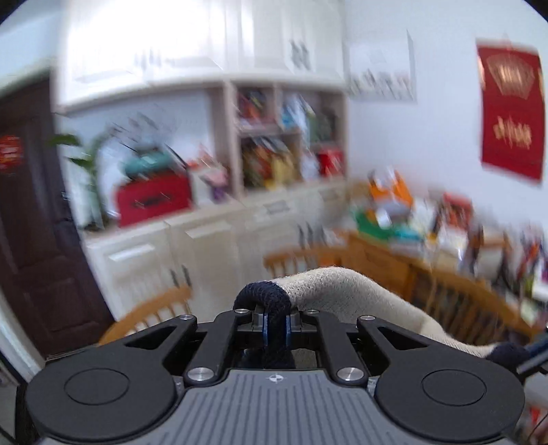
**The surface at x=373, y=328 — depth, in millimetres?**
85 millimetres.

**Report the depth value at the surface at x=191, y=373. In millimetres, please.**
62 millimetres.

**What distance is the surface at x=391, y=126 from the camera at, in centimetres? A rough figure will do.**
131 centimetres.

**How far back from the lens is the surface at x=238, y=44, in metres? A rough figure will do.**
1.06 metres.

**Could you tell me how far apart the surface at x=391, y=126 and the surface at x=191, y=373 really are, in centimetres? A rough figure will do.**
159 centimetres.

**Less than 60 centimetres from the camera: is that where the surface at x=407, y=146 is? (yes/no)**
No.

